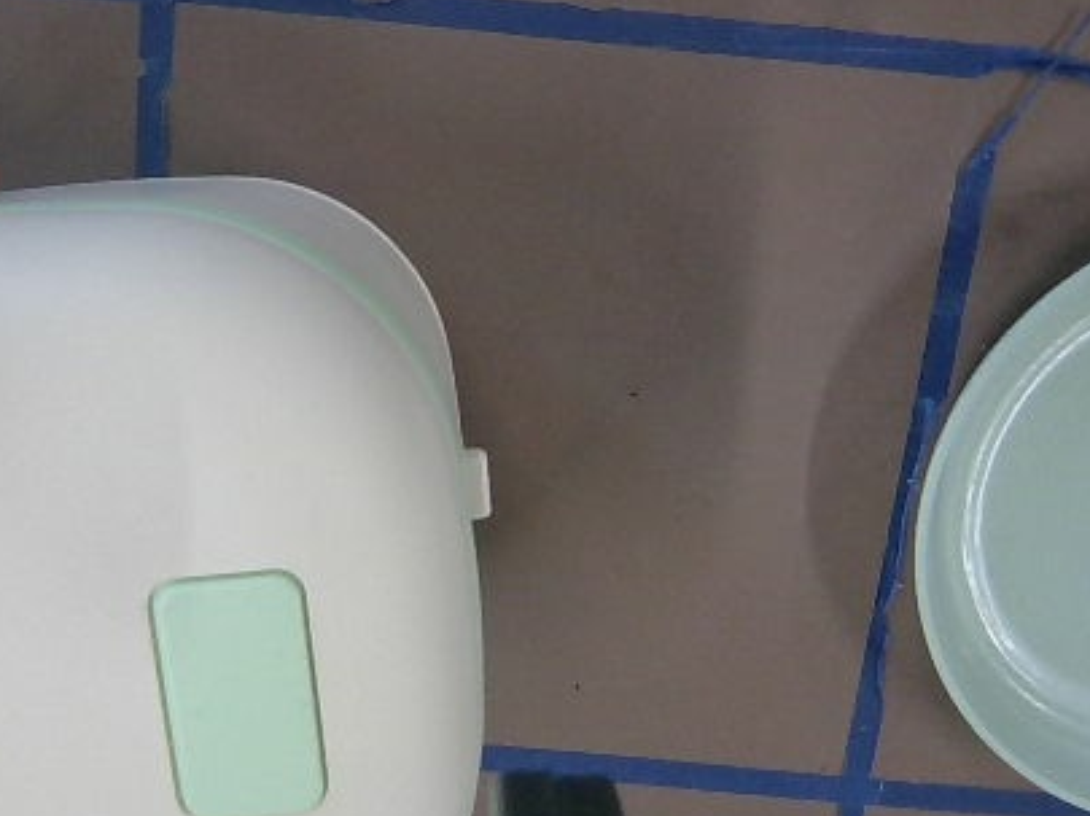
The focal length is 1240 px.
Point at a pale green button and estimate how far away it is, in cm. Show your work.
Position in the image: (230, 631)
Opposite edges: (164, 705), (314, 688)
Size in pixels = √((314 − 164)² + (705 − 688)²) = 151 px
Physical size ≈ 2.5 cm
Depth = focal length × physical size ÷ size in pixels = 1240 × 2.5 ÷ 151 = 20.5 cm
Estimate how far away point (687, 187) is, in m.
0.37
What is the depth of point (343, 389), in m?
0.21
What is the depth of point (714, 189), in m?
0.37
